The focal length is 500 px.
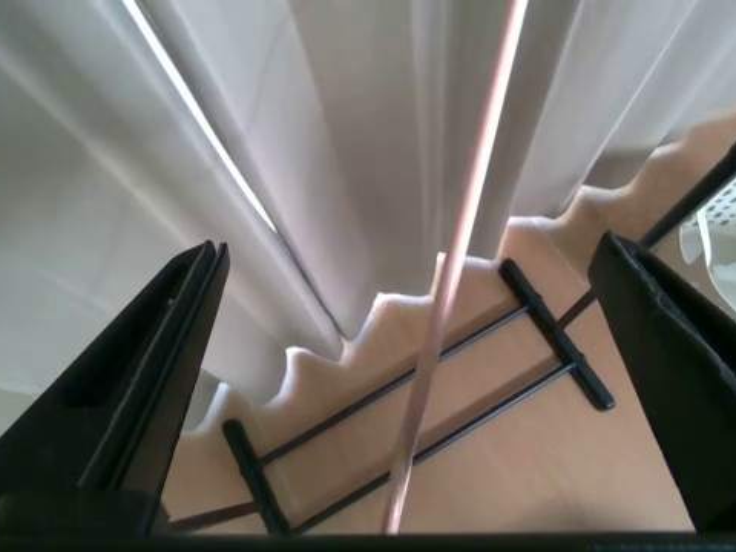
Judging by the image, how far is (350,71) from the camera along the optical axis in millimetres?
512

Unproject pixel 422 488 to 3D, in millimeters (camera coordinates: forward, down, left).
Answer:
(1075, 456, -116)

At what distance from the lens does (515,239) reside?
125.4cm

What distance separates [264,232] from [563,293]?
83.9 centimetres

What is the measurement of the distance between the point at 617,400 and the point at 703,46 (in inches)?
28.09

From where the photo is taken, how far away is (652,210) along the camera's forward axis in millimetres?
1245

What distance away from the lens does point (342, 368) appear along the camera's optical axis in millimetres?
1183

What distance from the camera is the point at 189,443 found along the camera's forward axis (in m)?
1.148

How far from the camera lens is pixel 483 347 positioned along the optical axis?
1.167 metres

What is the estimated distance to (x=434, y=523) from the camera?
3.412 ft

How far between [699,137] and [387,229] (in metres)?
1.001

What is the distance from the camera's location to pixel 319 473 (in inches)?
43.55

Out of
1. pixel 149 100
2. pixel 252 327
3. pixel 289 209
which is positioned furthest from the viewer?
pixel 252 327

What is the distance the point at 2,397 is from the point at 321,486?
0.655m

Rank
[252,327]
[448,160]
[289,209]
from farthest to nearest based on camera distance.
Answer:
[252,327], [448,160], [289,209]

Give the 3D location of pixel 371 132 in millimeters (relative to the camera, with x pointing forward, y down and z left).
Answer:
(605, -173, -4)

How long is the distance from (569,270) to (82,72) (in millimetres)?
1103

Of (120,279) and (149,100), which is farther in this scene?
(120,279)

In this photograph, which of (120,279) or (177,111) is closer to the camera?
(177,111)

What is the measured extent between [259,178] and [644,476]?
100.7cm

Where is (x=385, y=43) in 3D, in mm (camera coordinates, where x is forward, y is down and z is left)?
(470, -219, -16)

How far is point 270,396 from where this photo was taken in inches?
45.39

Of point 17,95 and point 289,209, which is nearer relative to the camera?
point 17,95
